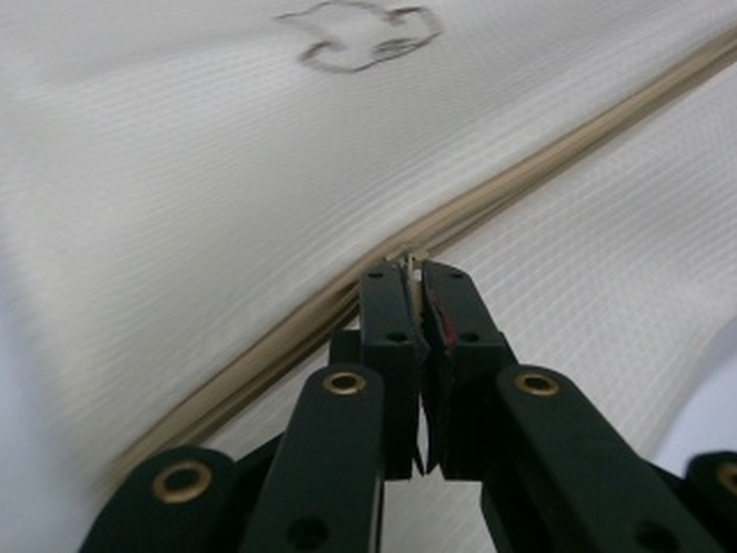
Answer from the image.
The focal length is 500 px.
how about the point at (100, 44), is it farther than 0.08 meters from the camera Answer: yes
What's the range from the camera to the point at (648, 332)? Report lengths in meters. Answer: 0.140 meters
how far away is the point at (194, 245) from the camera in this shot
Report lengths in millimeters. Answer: 148 millimeters
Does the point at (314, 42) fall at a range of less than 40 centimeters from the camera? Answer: yes
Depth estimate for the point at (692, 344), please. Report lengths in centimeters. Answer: 14.6 centimeters
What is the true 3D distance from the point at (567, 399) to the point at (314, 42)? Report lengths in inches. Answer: 8.0 inches
